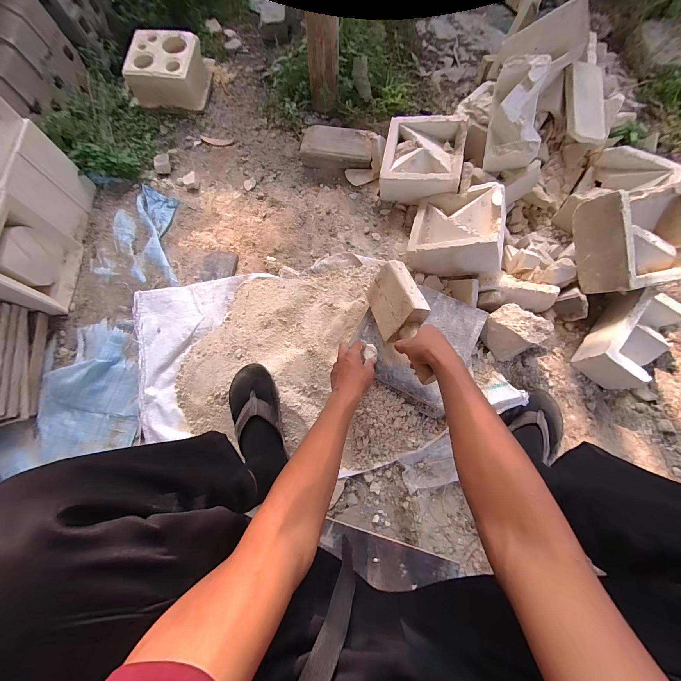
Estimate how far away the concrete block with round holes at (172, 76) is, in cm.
101.9
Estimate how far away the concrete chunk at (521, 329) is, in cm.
66.0
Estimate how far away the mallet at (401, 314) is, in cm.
58.1
